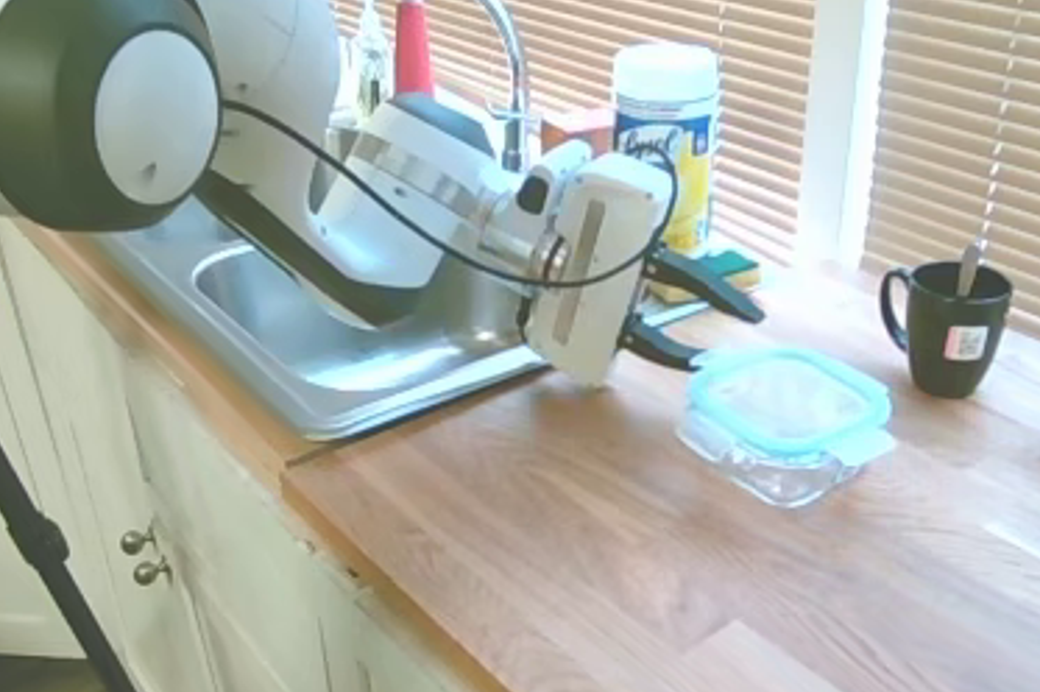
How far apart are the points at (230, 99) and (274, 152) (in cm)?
5.6
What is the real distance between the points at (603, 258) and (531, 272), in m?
0.062
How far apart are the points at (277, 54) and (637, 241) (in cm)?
31.4
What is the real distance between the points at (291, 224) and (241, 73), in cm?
13.0
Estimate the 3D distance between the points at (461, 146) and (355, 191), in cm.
8.3
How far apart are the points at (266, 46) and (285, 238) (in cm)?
14.5
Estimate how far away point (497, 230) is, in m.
0.861
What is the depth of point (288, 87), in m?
0.629
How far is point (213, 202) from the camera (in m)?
0.652
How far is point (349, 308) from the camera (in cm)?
79.0
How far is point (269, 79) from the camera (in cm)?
61.0
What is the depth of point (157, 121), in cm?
61.4
